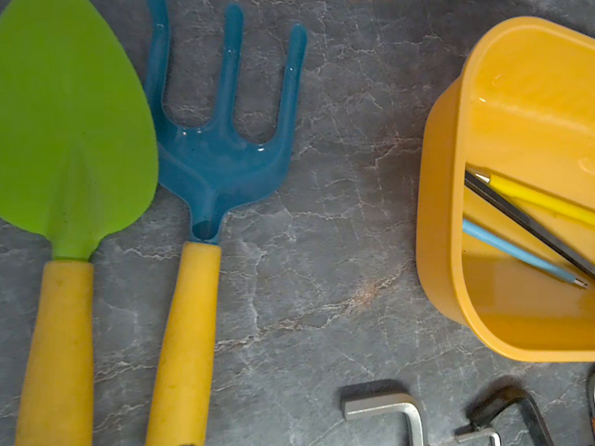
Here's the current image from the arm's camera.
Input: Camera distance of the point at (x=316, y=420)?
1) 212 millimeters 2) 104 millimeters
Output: 1)
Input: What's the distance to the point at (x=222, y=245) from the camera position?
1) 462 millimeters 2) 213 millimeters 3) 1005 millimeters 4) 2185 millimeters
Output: 2)
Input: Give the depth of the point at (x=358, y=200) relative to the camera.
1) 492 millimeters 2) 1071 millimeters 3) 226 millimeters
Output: 3)
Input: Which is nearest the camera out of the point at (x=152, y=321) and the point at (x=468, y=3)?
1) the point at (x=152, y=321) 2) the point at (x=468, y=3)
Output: 1)
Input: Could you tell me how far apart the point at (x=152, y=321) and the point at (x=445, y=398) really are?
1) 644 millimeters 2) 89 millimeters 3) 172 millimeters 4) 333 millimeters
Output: 3)
